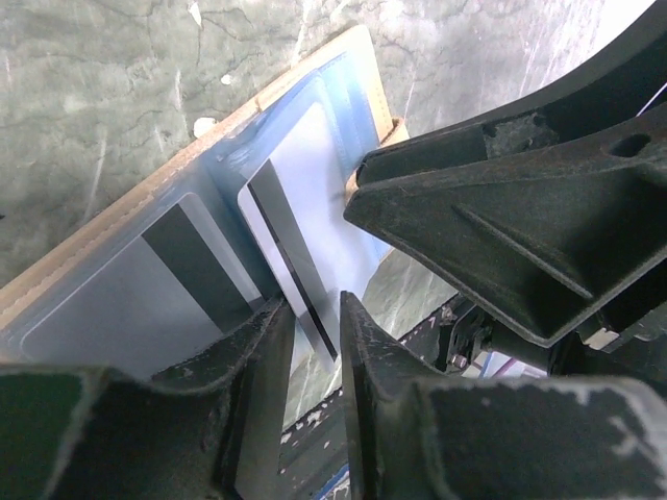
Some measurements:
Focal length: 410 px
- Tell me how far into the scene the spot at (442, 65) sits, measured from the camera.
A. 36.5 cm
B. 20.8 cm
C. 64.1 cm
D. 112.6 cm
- B. 20.8 cm
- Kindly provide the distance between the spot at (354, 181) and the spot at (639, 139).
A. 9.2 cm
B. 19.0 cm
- A. 9.2 cm
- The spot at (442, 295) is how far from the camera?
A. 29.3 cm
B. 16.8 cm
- A. 29.3 cm
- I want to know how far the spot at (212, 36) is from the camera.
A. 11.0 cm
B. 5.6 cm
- A. 11.0 cm
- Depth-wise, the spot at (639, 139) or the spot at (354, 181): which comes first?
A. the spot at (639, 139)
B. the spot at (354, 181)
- A. the spot at (639, 139)
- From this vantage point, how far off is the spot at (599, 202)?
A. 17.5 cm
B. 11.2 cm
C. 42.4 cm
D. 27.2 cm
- B. 11.2 cm
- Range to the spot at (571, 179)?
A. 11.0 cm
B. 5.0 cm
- A. 11.0 cm
